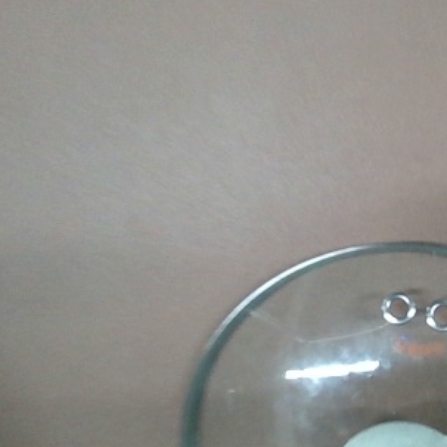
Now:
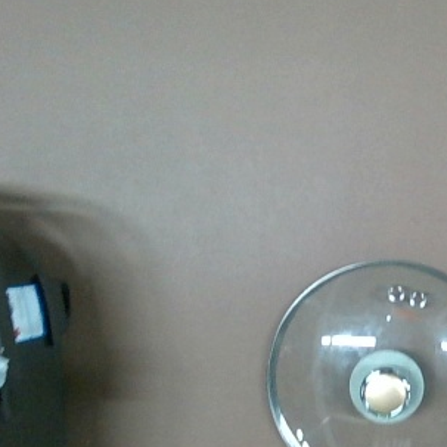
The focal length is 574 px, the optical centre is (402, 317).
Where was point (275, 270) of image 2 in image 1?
[169, 284]
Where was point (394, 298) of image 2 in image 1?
[399, 317]
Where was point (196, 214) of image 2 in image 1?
[6, 193]
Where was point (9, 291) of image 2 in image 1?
out of view
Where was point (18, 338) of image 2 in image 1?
out of view
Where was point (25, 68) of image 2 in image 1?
out of view
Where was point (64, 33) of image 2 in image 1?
out of view
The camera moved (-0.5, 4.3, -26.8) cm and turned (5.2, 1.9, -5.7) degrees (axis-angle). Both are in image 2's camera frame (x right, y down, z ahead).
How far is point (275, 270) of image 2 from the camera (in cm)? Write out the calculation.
Same point in image 1: (169, 284)
Lens distortion: small
With the camera's turn undone = (169, 284) rotated by (-5.2, -1.9, 5.7) degrees = (149, 312)
Parallax in x = 149 − 275 = -126 px
Pixels from centre = 149 − 402 = -253 px
Depth = (focal length × move right − pixels from centre × move ahead) ÷ parallax = (574 × (-0.5) − (-253) × (-26.8)) ÷ (-126) = (-287 − 6780.4) ÷ (-126) = -7067.4 ÷ (-126) = 56.1 cm
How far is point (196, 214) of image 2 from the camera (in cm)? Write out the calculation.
Same point in image 1: (6, 193)
Lens distortion: too large to triangulate
Depth ≈ 55.5 cm
